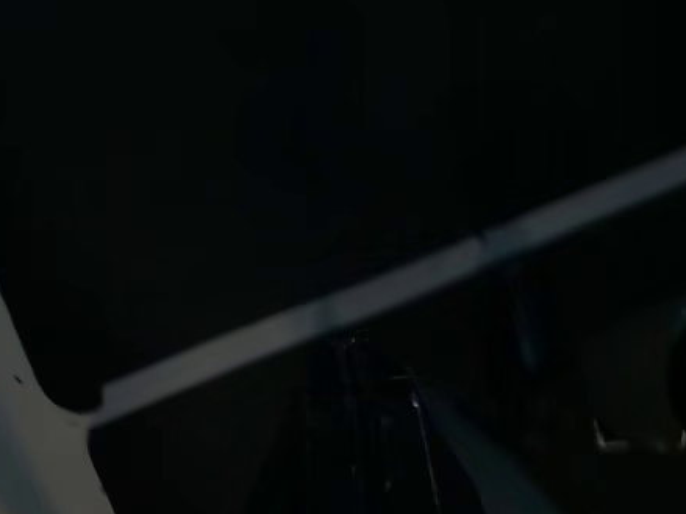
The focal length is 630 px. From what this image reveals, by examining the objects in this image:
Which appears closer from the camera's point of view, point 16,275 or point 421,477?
point 421,477

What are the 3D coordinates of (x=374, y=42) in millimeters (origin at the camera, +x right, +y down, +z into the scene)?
(25, -176, 533)

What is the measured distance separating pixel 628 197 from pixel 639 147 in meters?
0.046

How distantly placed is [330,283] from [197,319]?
11.4 centimetres

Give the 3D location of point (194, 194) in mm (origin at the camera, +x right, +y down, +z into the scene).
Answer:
(-120, -50, 507)

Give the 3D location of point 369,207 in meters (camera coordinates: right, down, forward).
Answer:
(0.022, -0.041, 0.529)

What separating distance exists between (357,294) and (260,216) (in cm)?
10.4

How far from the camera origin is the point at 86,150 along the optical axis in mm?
504

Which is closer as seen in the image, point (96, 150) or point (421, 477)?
point (421, 477)

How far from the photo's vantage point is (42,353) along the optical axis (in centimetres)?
51.8

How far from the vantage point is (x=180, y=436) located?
1.731 ft

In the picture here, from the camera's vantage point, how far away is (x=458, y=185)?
1.784 feet

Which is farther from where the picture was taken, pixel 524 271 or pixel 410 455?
pixel 524 271

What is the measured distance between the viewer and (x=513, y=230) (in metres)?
0.551

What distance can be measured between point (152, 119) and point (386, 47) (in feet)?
0.660

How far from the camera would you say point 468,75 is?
21.51 inches

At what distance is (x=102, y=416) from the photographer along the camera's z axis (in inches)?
20.58

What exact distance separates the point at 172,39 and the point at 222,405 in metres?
0.302

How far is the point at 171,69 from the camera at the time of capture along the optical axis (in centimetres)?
50.5

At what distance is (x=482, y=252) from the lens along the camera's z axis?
54.6 centimetres

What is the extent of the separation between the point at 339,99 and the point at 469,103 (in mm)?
111
